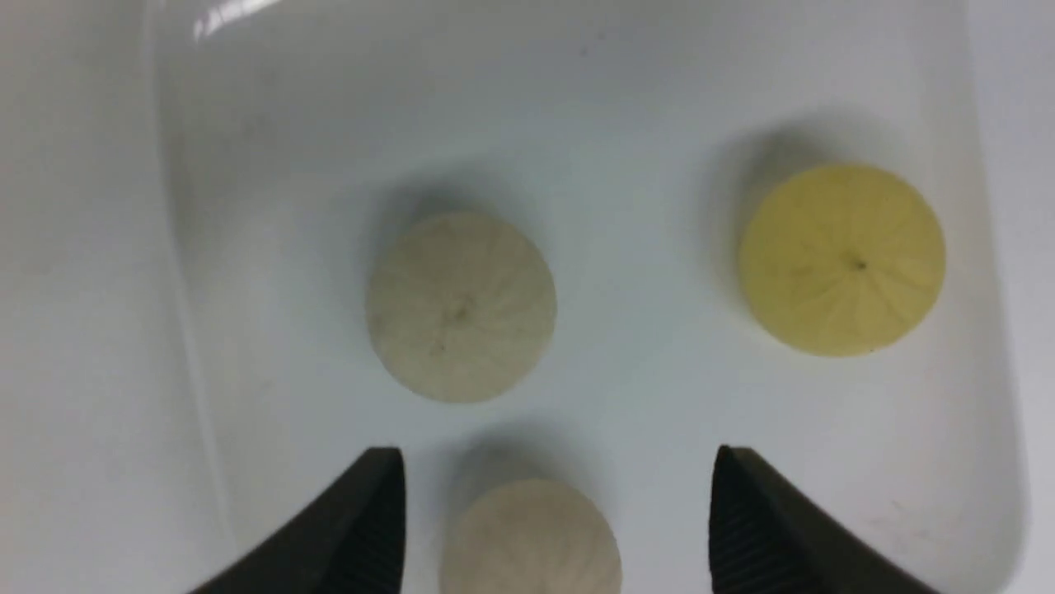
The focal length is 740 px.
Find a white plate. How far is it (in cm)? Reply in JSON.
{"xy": [598, 118], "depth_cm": 23.4}
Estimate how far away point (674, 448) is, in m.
0.241
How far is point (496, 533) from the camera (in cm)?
20.6
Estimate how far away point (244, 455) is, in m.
0.227
